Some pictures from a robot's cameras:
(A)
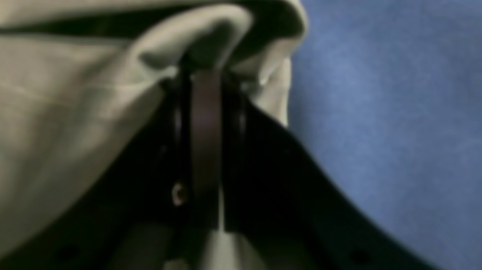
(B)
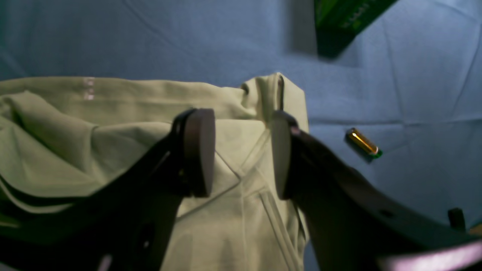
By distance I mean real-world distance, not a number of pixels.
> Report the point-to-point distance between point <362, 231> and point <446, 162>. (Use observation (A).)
Estimated: 8.8 cm.
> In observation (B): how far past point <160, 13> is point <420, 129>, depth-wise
It's 6.1 cm deeper.
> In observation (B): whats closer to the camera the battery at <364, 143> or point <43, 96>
Point <43, 96> is closer.
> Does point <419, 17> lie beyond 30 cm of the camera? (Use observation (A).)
no
